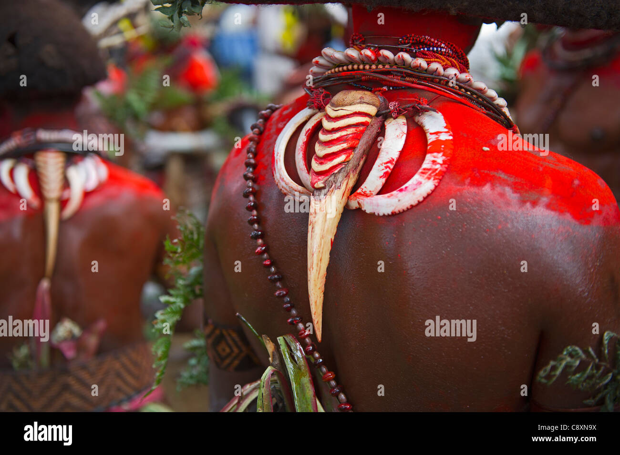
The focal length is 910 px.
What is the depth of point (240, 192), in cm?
93.4
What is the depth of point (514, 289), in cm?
79.8
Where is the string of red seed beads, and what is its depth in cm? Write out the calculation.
Position in the image: (270, 262)
Endpoints: (250, 126), (342, 411)
Size in the image = sqrt((342 - 250)^2 + (411 - 126)^2) = 299 px
Real size: about 29.0 cm
Distance = focal length * real size / size in the image = 910 * 29.0 / 299 = 88.3 cm
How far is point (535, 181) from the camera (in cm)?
80.6
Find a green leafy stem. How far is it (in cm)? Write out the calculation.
Position in the image: (181, 298)
Endpoints: (178, 385), (186, 212)
Size in the image = sqrt((186 - 178)^2 + (385 - 212)^2) = 173 px
Real size: about 20.7 cm
Distance = focal length * real size / size in the image = 910 * 20.7 / 173 = 108.9 cm
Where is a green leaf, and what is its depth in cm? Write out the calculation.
Position in the image: (298, 374)
Endpoints: (286, 335), (309, 411)
Size in the image = sqrt((309 - 286)^2 + (411 - 335)^2) = 79 px
Real size: about 7.7 cm
Distance = focal length * real size / size in the image = 910 * 7.7 / 79 = 88.7 cm
